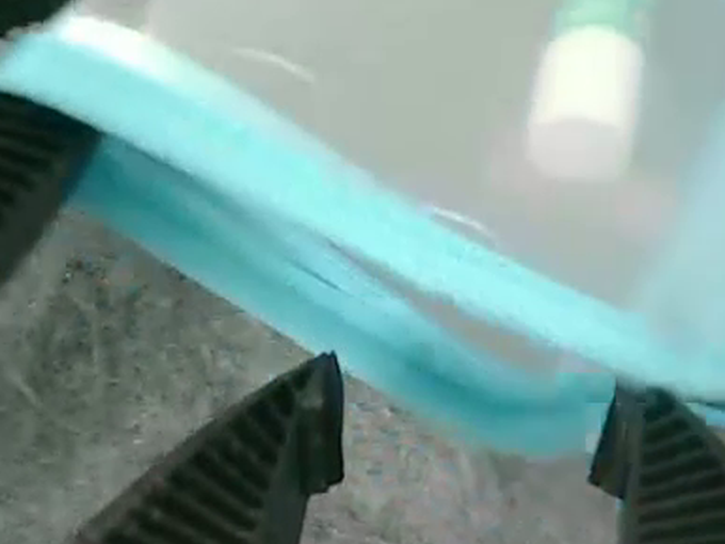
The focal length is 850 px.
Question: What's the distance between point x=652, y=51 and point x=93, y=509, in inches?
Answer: 8.1

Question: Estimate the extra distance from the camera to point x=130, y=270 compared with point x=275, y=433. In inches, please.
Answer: 5.2

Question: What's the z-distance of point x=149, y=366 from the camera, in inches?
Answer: 9.8

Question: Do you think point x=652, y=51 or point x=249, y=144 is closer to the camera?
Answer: point x=249, y=144

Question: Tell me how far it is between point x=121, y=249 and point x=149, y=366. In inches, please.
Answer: 1.3

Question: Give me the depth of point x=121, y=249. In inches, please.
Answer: 9.7

